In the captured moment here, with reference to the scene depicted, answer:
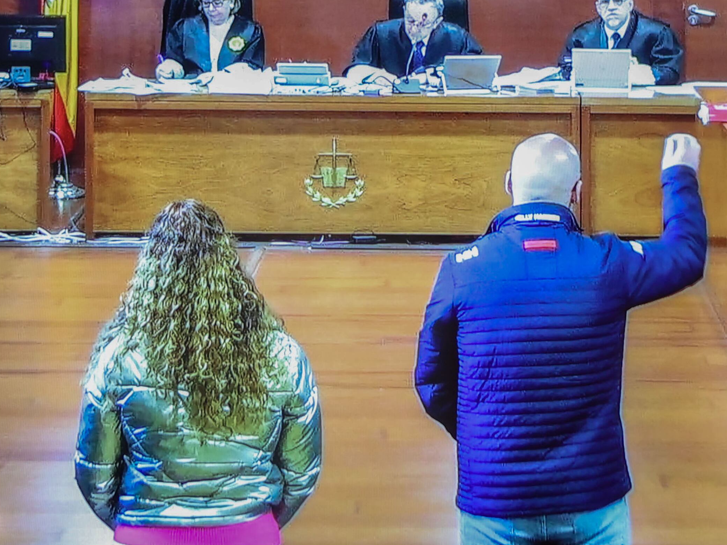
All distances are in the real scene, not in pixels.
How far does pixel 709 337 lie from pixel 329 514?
773mm

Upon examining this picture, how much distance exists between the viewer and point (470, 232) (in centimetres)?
234

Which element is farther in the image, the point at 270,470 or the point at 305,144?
the point at 305,144

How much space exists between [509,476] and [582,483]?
13 centimetres

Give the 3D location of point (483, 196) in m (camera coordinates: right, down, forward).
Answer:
(0.23, -0.15, 2.37)

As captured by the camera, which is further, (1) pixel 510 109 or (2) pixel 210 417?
(1) pixel 510 109

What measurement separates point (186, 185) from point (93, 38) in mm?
353

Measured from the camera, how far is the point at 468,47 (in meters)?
2.61

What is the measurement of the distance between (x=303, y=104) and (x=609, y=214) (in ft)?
2.52

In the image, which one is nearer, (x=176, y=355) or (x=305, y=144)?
(x=176, y=355)

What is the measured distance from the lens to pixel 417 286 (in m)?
2.31

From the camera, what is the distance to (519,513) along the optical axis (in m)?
2.24

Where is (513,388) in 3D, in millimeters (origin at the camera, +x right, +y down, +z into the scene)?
(268, 207, 2236)

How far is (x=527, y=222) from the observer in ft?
7.46

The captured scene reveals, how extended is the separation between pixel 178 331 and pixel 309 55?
713 millimetres

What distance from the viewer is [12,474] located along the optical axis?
224cm

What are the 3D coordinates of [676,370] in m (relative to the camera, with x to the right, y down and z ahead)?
(0.58, 0.18, 2.31)

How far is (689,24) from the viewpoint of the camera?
238cm

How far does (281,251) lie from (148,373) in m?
0.36

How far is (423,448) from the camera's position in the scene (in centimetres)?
229

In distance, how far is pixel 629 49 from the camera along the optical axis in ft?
7.95
